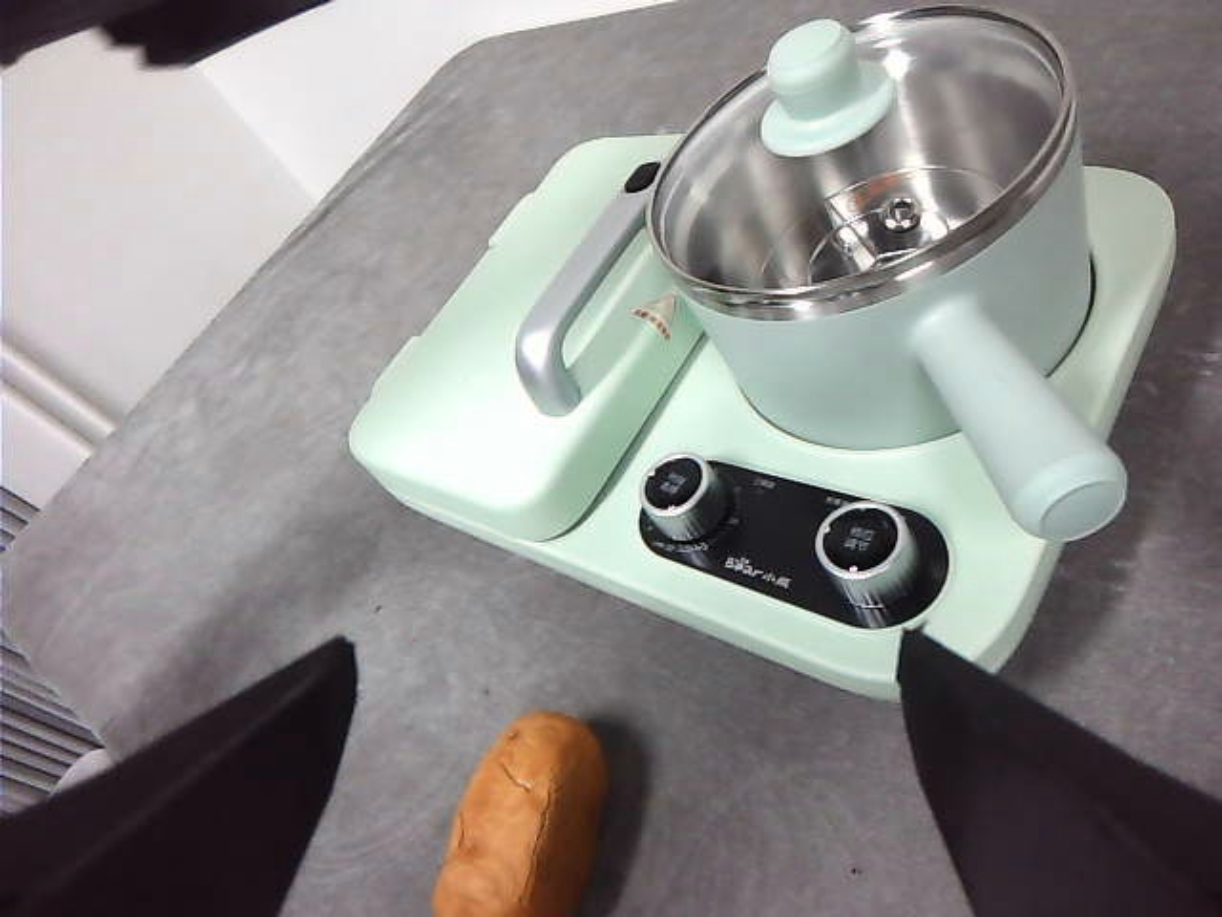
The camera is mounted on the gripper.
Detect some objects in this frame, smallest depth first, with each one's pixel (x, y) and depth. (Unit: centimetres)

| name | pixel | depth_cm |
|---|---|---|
| glass pot lid | [965, 117] | 30.8 |
| light green electric cooker | [821, 369] | 31.2 |
| orange sausage-shaped bread | [526, 828] | 32.7 |
| light green pot | [730, 161] | 35.6 |

